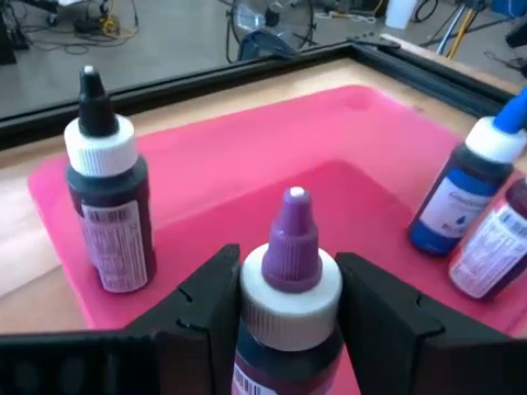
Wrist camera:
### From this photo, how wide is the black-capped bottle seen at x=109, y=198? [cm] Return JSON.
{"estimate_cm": 3.3}

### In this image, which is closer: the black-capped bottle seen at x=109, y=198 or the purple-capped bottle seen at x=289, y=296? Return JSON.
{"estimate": "purple-capped bottle"}

